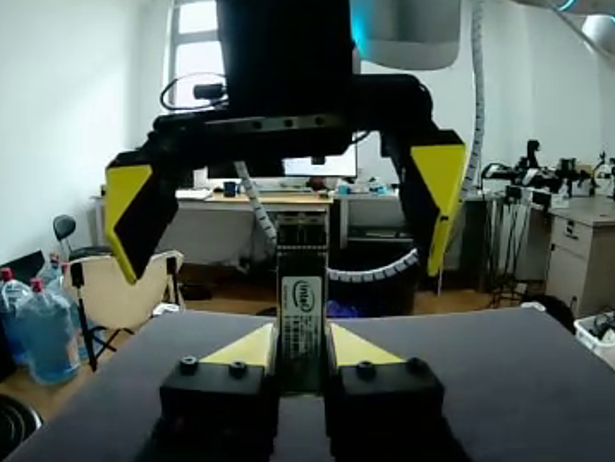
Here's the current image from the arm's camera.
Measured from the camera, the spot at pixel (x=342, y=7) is 15 cm away.
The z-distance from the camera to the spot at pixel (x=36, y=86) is 171 cm.
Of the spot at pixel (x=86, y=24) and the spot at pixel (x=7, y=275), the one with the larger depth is the spot at pixel (x=86, y=24).
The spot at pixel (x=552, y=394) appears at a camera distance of 33 cm.
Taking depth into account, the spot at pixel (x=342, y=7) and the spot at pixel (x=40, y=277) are 205 cm apart.
